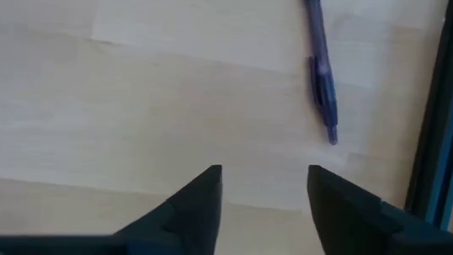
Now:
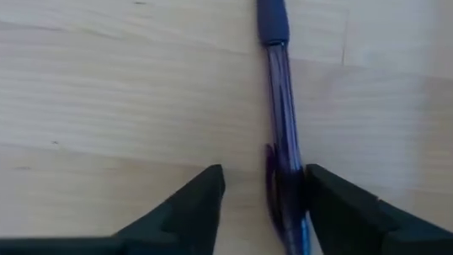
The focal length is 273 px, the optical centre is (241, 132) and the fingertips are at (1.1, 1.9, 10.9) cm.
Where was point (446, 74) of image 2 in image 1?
[402, 24]
